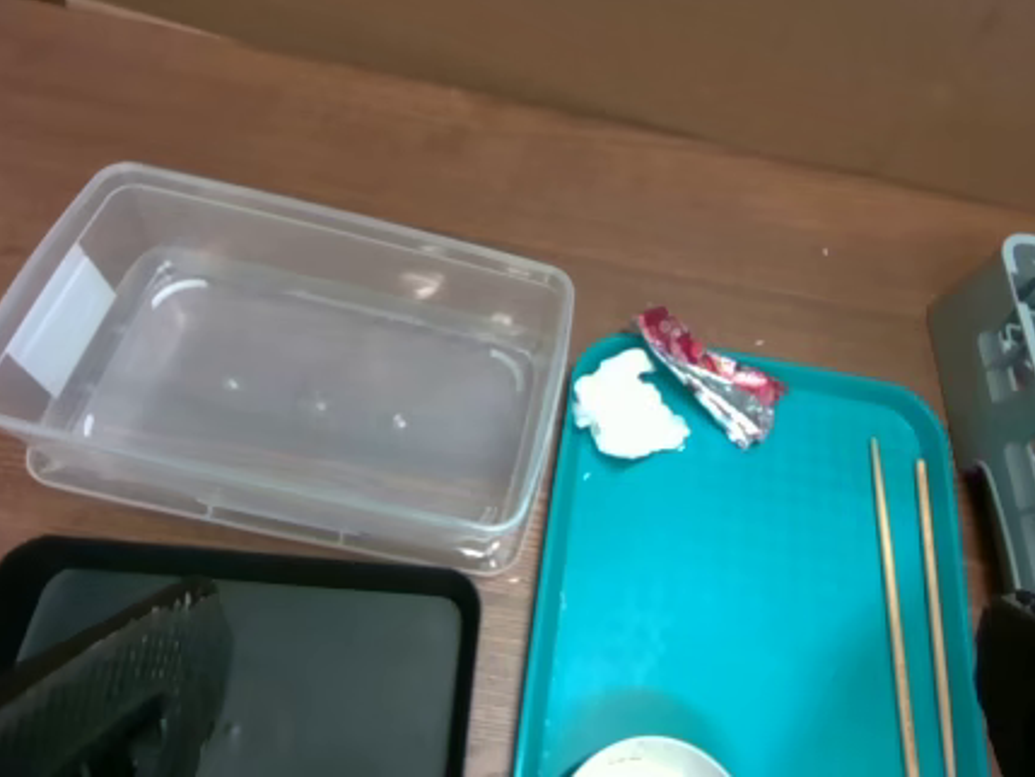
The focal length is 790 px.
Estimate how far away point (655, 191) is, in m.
0.71
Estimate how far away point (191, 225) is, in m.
0.54
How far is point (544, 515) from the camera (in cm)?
54.3
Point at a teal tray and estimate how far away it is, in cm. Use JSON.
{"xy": [710, 633], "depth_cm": 52.5}
